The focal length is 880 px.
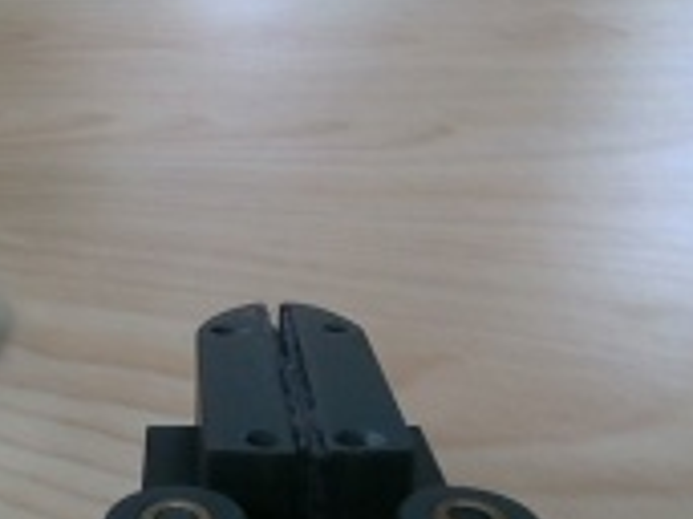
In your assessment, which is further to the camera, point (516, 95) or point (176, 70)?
point (176, 70)

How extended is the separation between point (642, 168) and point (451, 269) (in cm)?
6.5

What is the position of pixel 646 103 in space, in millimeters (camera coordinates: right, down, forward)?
(86, -45, 281)

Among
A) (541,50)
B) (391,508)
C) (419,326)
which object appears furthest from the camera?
(541,50)

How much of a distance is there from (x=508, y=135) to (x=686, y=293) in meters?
0.079

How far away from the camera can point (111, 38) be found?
14.23 inches

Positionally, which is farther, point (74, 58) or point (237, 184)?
point (74, 58)

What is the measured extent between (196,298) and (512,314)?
0.258ft

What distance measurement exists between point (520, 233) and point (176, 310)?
0.091 m

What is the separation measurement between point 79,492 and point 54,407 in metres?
0.028

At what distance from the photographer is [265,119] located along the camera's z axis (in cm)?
29.6

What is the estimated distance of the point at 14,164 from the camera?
292 mm

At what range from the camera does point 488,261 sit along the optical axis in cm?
23.1

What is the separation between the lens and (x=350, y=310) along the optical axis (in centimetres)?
22.1

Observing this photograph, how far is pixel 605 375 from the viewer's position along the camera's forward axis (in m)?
0.199

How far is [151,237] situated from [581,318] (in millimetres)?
118

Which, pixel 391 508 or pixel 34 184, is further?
pixel 34 184

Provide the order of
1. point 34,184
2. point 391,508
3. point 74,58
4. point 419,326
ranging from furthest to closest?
point 74,58 > point 34,184 > point 419,326 > point 391,508

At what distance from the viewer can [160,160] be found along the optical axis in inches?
11.17

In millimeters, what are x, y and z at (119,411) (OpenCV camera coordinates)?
(-53, 36, 200)

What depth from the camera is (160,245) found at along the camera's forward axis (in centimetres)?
24.8

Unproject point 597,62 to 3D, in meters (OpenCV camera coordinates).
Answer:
(0.078, -0.062, 0.303)

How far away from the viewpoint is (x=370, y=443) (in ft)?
0.268
